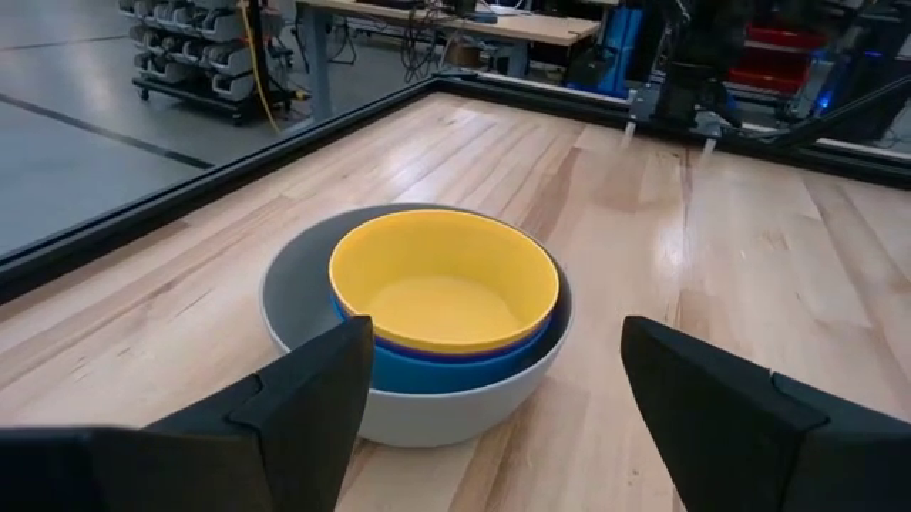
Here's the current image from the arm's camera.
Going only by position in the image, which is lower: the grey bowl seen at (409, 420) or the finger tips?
The grey bowl seen at (409, 420).
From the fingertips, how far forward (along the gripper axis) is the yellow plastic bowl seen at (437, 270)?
Approx. 176 mm.
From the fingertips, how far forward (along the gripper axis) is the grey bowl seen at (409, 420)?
Approx. 61 mm.
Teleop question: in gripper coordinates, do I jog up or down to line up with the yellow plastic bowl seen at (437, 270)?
Down.
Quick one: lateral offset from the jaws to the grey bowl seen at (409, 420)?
Left: 31 mm.
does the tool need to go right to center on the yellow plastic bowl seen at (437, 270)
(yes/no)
No.
